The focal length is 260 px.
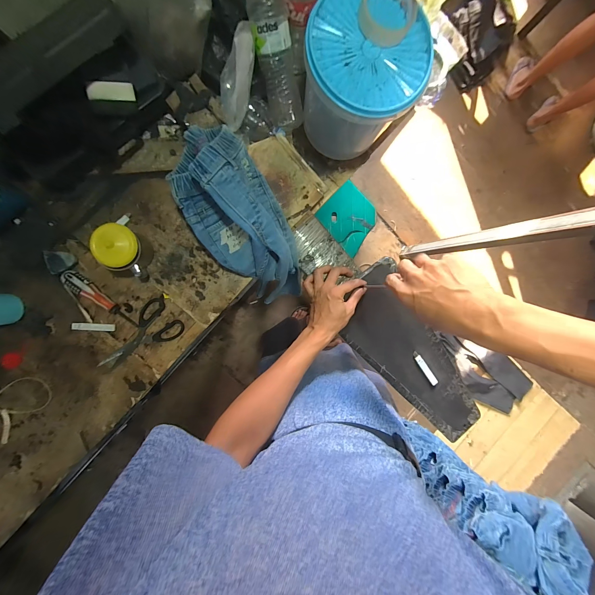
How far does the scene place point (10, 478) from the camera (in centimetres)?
57.2

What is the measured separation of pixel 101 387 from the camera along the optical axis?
0.584m

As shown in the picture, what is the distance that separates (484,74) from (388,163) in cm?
77.6

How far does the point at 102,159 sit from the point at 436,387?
2.925ft

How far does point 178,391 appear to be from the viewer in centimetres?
139.9

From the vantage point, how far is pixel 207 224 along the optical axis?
52.1 cm

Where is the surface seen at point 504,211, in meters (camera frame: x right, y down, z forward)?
(1.355, -0.565, 1.730)

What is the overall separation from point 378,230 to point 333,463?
1442mm

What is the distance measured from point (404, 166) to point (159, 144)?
4.962 feet

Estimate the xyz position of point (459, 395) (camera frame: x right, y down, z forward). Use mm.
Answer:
(396, 240, 646)

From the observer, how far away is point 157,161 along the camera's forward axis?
56.2 centimetres

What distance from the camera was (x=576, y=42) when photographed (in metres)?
1.285

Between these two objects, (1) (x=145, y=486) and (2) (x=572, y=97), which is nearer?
(1) (x=145, y=486)

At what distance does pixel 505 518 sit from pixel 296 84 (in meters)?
1.174

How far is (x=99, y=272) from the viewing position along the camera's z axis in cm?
58.7

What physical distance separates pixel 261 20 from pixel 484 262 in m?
1.768

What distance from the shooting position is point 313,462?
309 millimetres

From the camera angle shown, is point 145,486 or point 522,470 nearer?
point 145,486

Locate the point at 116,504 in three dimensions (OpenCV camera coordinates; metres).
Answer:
(-0.170, 0.194, 0.248)

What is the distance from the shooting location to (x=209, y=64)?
1.709 feet

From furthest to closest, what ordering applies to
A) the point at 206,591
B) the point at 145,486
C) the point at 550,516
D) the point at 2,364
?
the point at 550,516 > the point at 2,364 > the point at 145,486 > the point at 206,591

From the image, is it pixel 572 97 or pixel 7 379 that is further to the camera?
pixel 572 97

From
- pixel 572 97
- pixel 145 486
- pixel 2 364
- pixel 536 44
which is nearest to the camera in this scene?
pixel 145 486
